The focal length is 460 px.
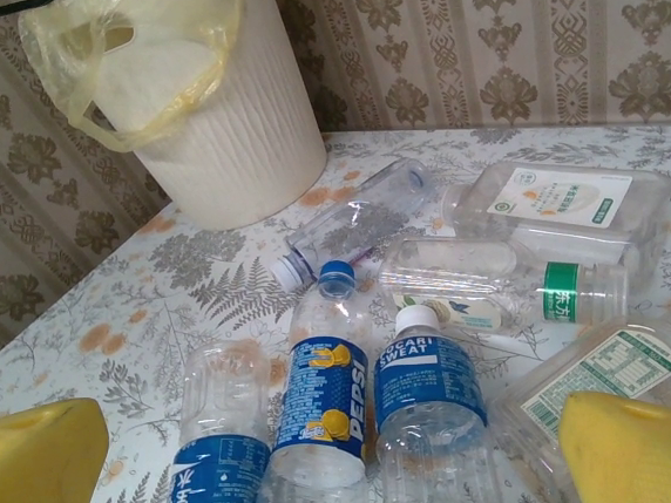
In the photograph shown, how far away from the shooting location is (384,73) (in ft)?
2.053

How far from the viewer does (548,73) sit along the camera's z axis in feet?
1.656

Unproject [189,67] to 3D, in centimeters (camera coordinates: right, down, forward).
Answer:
(-14.2, -18.0, 43.8)

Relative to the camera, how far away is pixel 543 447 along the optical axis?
0.716 ft

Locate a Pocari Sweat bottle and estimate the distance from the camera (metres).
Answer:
(429, 395), 0.250 metres

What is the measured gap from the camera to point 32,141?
0.615 metres

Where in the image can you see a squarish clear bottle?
(558,202)

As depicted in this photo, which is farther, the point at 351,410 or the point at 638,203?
the point at 638,203

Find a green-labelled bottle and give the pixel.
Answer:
(512, 284)

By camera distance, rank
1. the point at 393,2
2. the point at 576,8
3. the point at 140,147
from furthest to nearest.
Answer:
the point at 393,2
the point at 140,147
the point at 576,8

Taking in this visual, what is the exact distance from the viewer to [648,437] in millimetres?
72

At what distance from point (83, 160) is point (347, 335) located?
0.525m

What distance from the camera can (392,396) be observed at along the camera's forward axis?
0.260 meters

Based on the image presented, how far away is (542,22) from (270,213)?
36.9 cm

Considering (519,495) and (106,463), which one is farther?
(106,463)

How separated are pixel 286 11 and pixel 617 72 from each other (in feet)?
1.408

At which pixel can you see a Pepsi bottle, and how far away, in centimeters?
(324, 401), 27.7 centimeters

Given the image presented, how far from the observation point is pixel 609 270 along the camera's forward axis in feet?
0.943

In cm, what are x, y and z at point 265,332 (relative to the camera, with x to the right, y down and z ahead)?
(-6.5, 7.5, 42.4)

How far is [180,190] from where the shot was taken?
0.554 metres

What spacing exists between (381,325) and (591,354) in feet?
0.563
